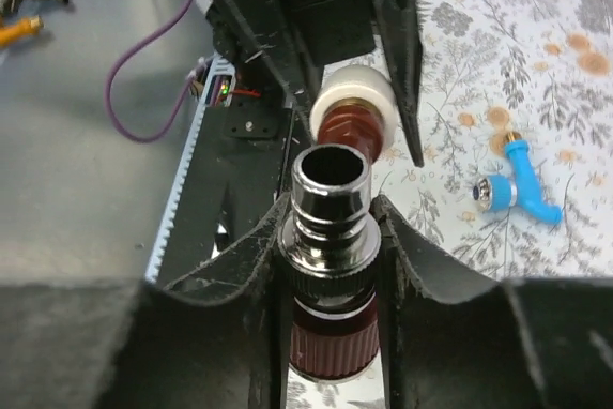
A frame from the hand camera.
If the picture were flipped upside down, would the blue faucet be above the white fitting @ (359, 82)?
Yes.
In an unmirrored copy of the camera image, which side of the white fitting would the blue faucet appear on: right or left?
Right.
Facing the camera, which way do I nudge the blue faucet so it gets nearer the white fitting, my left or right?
Right.
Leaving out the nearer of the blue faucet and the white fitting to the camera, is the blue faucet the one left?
Yes.
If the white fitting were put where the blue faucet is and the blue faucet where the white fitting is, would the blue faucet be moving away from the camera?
No.
